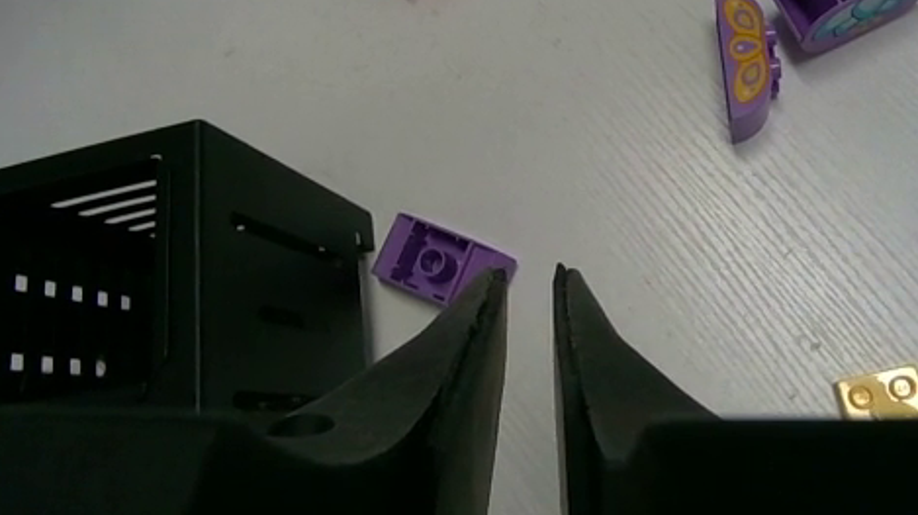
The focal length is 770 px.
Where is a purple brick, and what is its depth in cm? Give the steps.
Pixel: (425, 259)
Edges: (431, 300), (457, 234)
Size in pixels = √((457 − 431)² + (300 − 234)²) = 71 px
Actual size ≈ 3.2 cm
Depth = focal length × actual size ÷ size in pixels = 770 × 3.2 ÷ 71 = 34.7 cm
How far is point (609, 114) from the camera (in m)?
0.368
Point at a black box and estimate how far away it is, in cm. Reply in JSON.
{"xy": [173, 269], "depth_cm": 24.6}
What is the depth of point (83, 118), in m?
0.439
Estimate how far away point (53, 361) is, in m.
0.293
